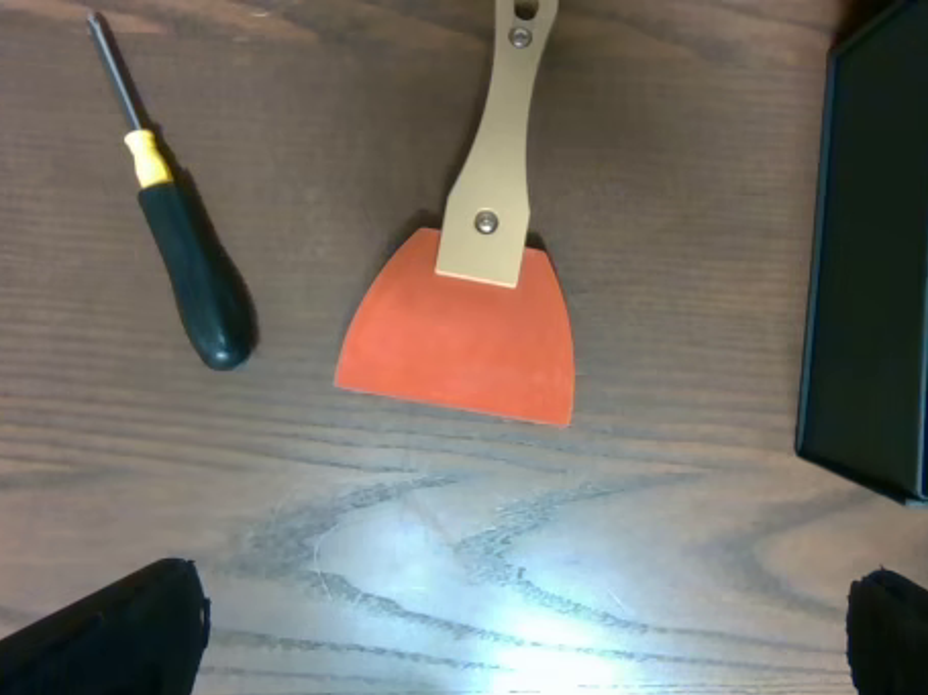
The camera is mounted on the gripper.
If the arm slides the beige handle @ 488,206 to the right in the image, does that move it toward or away from the black screwdriver @ 215,308?

away from

To get the beige handle @ 488,206 sliding toward the black screwdriver @ 215,308, which side of it do I hit, left or right, camera view?

right

In a top-to-bottom list of what's in the photo, would the orange scraper @ 459,329 be placed ahead of the beige handle @ 488,206?

no

